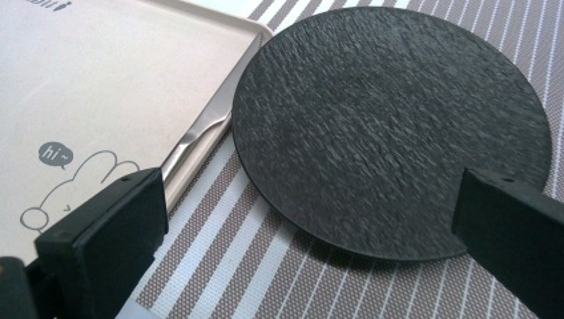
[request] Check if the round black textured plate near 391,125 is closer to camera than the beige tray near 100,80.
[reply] yep
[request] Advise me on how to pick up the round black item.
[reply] Grip it by its rim and keep it level.
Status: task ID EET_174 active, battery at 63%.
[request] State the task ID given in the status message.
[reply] EET_174
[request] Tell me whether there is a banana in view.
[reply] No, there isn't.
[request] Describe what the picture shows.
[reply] A round black textured disc lies on a striped surface beside a beige tray with cartoon line drawings and a metal utensil, with dark gripper fingers at the lower edges.
